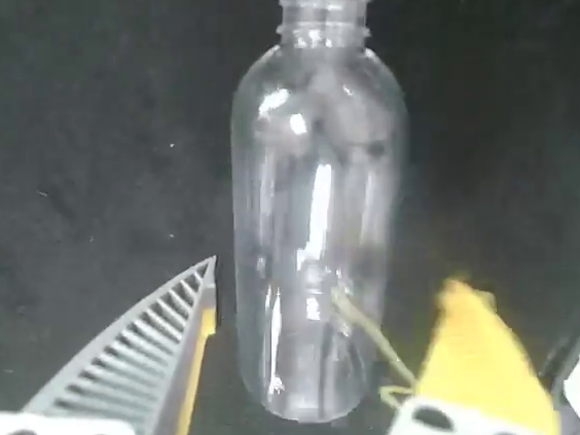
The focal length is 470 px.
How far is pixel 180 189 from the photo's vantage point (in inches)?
5.97

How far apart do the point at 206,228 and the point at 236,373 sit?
2.50 inches

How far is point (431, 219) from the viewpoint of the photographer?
152 mm

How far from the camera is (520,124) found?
0.137 meters

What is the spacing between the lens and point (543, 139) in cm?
13.9

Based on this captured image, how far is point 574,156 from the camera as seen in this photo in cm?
14.1

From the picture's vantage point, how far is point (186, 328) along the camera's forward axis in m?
0.103

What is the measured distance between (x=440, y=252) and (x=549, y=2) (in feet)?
0.253

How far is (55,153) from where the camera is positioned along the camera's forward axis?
148 millimetres

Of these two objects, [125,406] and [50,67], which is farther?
[50,67]

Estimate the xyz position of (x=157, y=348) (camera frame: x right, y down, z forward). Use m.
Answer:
(-0.027, 0.027, 0.096)

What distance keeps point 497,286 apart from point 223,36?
119mm

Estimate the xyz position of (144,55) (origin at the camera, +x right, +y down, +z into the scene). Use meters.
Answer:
(-0.042, -0.047, 0.133)

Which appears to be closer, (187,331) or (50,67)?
(187,331)

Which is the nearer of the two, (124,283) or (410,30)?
(410,30)

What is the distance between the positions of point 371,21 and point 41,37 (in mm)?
94

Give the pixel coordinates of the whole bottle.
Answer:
(318, 224)

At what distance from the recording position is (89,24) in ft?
0.427
